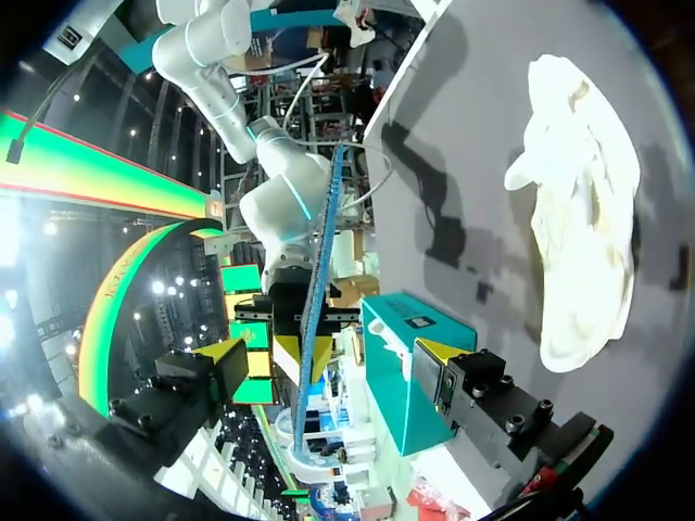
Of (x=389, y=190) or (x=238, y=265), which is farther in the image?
(x=238, y=265)

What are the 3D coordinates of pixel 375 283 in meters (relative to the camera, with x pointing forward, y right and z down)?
(3.404, 0.555, 0.382)

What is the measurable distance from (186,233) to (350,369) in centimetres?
540.2

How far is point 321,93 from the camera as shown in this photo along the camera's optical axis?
221.9cm

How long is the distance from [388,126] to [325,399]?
24.304 feet

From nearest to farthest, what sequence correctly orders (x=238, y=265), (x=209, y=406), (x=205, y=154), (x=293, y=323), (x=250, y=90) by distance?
(x=209, y=406)
(x=293, y=323)
(x=250, y=90)
(x=205, y=154)
(x=238, y=265)

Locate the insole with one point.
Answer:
(318,316)

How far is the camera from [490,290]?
0.314 metres

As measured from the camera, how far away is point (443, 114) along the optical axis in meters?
0.351

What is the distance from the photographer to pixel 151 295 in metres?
4.256

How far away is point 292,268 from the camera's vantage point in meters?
0.304

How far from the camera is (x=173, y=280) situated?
5.134 meters

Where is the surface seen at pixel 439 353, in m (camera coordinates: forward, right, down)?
(0.083, 0.042, 0.040)

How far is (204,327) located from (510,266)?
7969 mm

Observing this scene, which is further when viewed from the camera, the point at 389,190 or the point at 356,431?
the point at 356,431

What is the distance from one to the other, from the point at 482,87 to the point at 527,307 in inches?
13.22

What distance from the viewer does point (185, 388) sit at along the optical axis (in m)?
0.057

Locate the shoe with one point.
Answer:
(582, 206)

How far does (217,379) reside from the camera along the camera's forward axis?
2.89 inches
